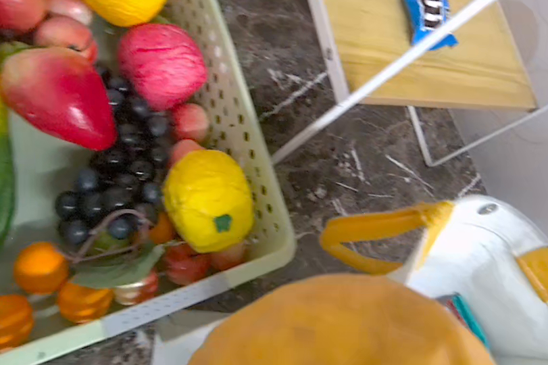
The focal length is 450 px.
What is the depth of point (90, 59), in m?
0.360
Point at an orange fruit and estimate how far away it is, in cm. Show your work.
Location: (42, 263)
Endpoints: (22, 251), (59, 287)
Apparent span = √((59 - 22)² + (287 - 251)²) = 52 px
Physical span ≈ 3.1 cm
Distance = focal length · physical span / apparent span = 450 · 3.1 / 52 = 26.8 cm
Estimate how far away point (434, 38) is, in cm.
27.4
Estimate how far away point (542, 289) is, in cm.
33.1
